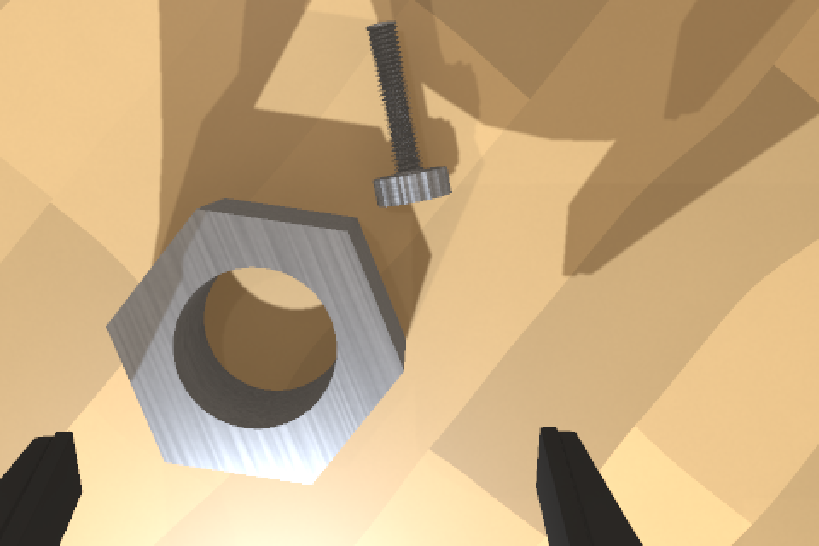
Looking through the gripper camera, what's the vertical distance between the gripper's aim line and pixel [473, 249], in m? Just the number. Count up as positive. 0.011
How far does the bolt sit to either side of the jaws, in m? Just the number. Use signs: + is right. 0.013
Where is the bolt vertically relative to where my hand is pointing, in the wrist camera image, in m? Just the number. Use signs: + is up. 0.031
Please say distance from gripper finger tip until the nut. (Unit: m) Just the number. 0.026
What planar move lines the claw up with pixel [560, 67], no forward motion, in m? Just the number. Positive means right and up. [0.039, 0.040]
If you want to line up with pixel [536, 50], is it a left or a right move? right
